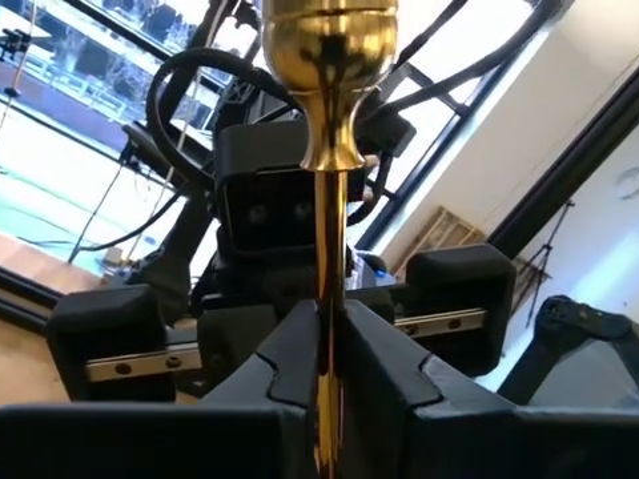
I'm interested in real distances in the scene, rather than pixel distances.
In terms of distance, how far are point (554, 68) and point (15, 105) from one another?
11.572ft

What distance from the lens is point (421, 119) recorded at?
3.28 metres

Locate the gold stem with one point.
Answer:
(325, 334)

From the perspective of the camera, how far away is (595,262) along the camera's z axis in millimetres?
3338

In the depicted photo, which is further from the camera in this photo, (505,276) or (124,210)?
(124,210)

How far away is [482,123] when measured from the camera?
3.01 meters

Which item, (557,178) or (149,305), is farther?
(557,178)

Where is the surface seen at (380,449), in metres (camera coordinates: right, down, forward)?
(0.010, 0.035, 0.072)

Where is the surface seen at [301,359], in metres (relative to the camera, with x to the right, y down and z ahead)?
(-0.003, 0.020, 0.072)

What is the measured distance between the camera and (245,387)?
0.06m

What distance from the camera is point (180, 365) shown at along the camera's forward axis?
0.17 m

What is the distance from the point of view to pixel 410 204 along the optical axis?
3296 mm

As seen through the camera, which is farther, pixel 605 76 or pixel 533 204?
pixel 605 76

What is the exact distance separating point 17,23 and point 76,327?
2.28 metres

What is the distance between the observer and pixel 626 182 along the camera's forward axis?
314.5 centimetres

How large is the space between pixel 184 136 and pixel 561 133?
9.278ft

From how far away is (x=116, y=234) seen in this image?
7.437 feet

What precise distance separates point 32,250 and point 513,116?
3.04 m
